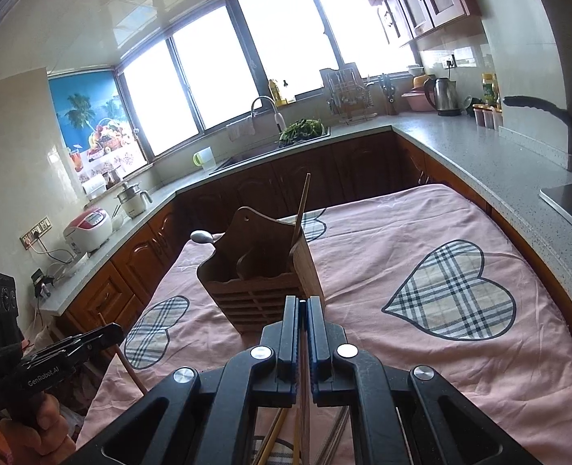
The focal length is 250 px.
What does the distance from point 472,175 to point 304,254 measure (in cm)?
45.2

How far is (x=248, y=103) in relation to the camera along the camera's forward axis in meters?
1.912

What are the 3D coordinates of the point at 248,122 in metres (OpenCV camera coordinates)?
(-0.292, -0.839, 1.782)

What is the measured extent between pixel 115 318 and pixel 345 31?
2422mm

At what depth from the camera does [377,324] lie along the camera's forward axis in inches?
12.27

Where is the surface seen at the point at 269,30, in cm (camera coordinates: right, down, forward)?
(-16.5, -165.2, 155.0)

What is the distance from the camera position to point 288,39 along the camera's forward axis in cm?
157.5

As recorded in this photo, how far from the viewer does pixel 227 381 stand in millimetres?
63

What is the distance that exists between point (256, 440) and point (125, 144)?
252.5 centimetres

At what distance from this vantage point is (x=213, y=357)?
0.354m

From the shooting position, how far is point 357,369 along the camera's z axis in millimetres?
67

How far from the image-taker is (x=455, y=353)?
0.217 m

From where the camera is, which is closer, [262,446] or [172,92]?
[262,446]

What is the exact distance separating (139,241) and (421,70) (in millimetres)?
2226

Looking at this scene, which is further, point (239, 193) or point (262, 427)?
point (239, 193)

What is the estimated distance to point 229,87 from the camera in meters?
1.857

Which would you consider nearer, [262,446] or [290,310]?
[290,310]

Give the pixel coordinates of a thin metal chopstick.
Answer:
[304,419]
